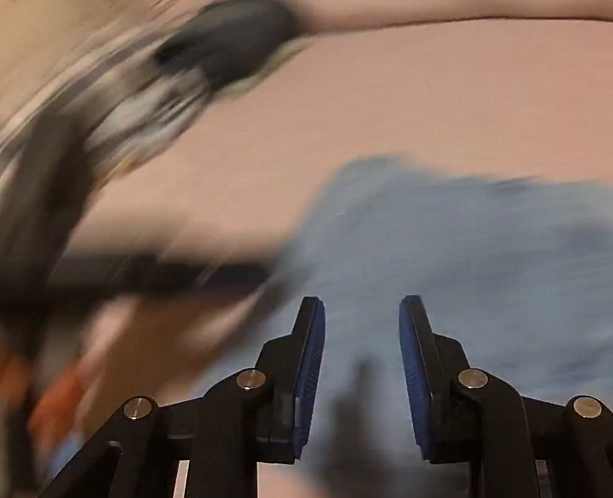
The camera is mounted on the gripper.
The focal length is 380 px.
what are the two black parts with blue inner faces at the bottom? gripper fingers
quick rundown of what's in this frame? A blue piece of fabric lies on a pinkish surface, with an open black gripper in front of it. On the left there's a motion-blurred dark mechanical-looking shape with some orange near it. A blurry heap of dark and light items sits at the upper left.
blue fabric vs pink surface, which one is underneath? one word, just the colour Pink
The surface at 303,487 and the surface at 366,85: which one is nearer to the camera? The surface at 303,487 is the nearer one.
please estimate depth for the point @ 491,281
(in cm) 18.5 centimeters from the camera.
